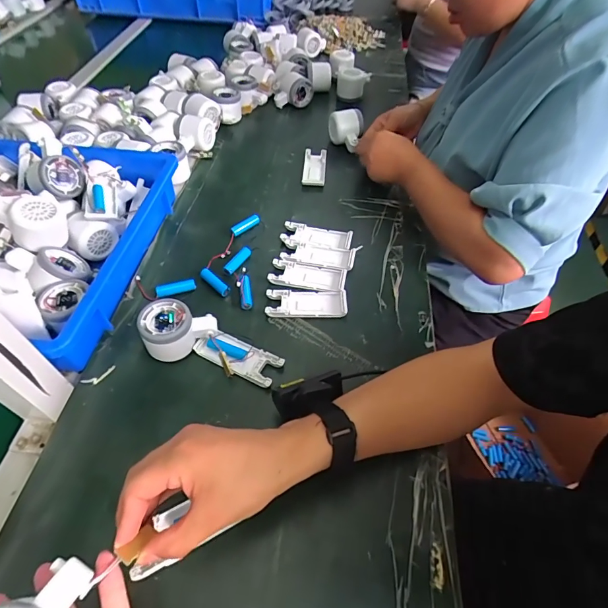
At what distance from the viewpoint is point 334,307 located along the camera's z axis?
0.512m

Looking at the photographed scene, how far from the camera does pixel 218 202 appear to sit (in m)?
0.664

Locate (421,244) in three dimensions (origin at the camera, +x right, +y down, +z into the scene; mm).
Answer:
(180, -91, 603)

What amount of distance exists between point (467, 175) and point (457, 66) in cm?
25.5

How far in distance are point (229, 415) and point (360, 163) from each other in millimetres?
477

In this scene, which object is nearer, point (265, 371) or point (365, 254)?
point (265, 371)

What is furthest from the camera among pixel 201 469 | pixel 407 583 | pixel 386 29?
pixel 386 29

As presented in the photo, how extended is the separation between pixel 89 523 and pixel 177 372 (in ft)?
0.542

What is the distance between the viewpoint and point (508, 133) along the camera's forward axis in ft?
1.652

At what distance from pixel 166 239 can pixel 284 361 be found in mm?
284

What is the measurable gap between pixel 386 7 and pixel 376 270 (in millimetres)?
1130

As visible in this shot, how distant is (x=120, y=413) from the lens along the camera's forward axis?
0.419 metres

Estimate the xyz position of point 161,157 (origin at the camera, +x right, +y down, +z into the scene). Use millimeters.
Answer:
(-224, -230, 615)

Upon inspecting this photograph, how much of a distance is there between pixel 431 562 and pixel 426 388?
0.149 metres

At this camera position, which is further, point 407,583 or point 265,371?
point 265,371

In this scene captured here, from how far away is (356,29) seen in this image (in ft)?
3.660

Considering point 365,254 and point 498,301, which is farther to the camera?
point 498,301

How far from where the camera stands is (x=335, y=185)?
2.224 ft

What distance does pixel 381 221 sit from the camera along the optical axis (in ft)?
2.068

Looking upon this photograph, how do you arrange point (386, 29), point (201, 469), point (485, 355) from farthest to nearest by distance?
point (386, 29)
point (485, 355)
point (201, 469)

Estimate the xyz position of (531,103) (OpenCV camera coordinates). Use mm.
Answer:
(269, -237, 462)

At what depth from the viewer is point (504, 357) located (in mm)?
380

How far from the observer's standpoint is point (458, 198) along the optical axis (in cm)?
53.5
